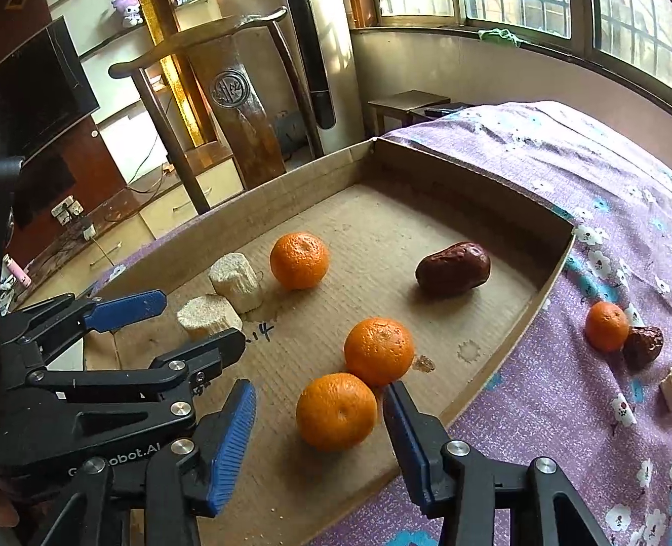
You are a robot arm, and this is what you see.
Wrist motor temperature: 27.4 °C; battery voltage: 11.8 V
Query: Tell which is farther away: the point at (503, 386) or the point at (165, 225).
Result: point at (165, 225)
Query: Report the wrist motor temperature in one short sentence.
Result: The wrist motor temperature is 27.4 °C.
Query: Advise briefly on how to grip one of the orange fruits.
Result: Grip gently to avoid squashing it
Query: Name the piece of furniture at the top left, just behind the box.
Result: A wooden chair
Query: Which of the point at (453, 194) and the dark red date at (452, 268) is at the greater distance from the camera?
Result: point at (453, 194)
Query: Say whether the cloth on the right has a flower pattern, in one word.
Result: Yes
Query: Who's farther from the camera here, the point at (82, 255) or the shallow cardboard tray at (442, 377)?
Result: point at (82, 255)
